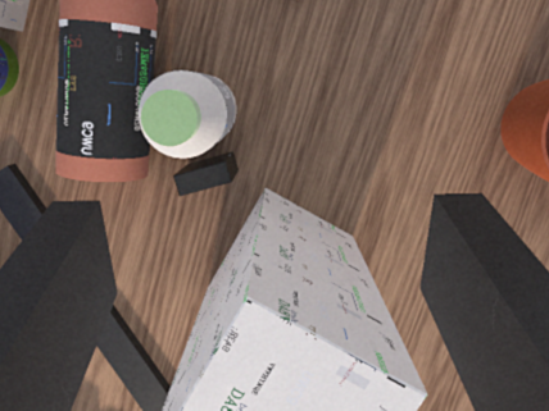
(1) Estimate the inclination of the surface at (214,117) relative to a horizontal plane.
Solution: Around 59°.
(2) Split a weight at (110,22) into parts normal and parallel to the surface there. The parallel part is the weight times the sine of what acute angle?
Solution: Around 22°.
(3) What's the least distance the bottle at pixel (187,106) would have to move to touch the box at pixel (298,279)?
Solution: Around 4.9 cm.
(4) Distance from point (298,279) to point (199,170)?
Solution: Around 12.2 cm.
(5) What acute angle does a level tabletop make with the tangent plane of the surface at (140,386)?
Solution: Around 0°.
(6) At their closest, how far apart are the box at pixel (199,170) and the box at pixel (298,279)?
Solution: Around 2.4 cm.
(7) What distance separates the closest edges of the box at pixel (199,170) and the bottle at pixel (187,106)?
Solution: Around 1.0 cm.
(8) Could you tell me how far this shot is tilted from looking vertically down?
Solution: Around 14°.
